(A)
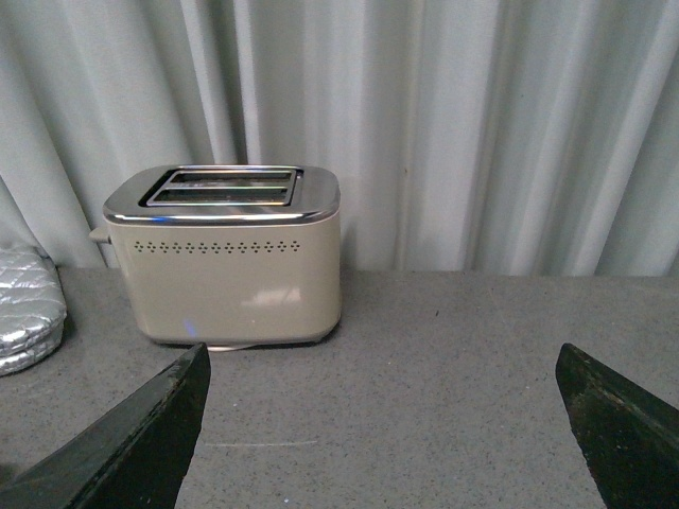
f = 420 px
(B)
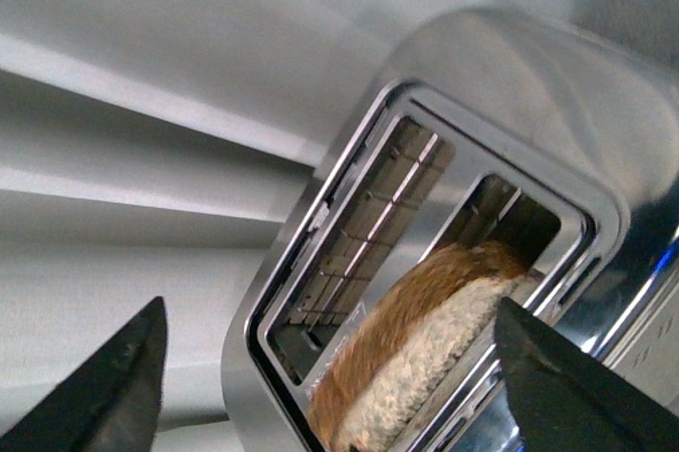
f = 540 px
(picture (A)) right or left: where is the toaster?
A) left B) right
A
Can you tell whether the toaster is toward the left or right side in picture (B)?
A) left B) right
B
